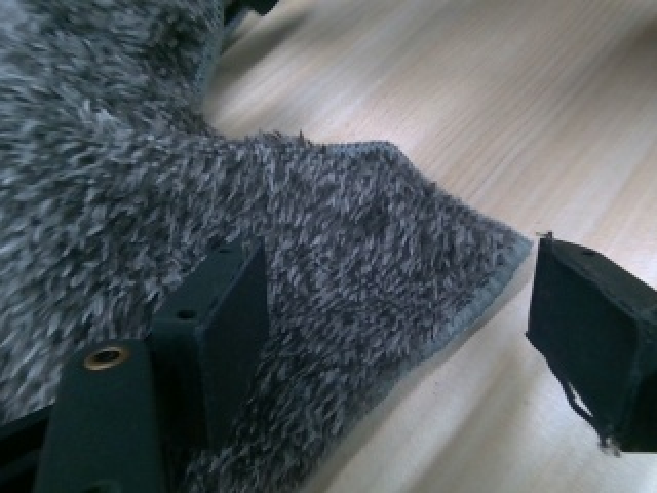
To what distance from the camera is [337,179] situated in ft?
0.38

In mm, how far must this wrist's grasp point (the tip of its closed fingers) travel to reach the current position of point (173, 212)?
58

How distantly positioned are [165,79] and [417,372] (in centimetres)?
12.0

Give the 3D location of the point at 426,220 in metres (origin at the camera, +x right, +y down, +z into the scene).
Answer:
(0.024, -0.006, 0.107)

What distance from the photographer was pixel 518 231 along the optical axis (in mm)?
122

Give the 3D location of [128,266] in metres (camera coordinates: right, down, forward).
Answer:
(-0.046, 0.004, 0.106)

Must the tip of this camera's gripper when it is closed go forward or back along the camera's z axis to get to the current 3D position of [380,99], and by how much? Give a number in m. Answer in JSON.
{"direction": "forward", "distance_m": 0.037}

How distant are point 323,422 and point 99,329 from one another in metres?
0.05

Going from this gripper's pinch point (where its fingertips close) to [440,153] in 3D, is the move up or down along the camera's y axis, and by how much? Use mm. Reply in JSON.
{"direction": "up", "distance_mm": 37}

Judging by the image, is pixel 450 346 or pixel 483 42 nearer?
pixel 450 346

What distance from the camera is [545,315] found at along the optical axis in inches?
3.37

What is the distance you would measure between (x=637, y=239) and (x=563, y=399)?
0.165ft

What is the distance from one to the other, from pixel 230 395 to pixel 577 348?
0.204 feet

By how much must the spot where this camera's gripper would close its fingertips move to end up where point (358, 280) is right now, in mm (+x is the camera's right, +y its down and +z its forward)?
(-11, 0, -10)

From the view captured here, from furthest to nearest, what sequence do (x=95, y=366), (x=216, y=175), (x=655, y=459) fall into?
1. (x=216, y=175)
2. (x=655, y=459)
3. (x=95, y=366)

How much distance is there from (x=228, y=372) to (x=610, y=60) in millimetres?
156

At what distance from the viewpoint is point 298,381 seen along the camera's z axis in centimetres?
9.4

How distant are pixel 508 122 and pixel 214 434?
0.401ft

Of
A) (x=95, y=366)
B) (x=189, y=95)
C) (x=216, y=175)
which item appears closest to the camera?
(x=95, y=366)

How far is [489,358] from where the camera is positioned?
0.11 meters

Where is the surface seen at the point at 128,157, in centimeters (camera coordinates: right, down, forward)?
(-5.1, -2.3, 11.7)

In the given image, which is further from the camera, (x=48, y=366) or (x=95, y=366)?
(x=48, y=366)

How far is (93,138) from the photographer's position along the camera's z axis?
119 mm

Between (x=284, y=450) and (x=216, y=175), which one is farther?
(x=216, y=175)

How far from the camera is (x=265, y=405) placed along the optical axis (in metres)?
0.09

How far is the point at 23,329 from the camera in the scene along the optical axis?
3.93 inches

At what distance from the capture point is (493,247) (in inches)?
3.95
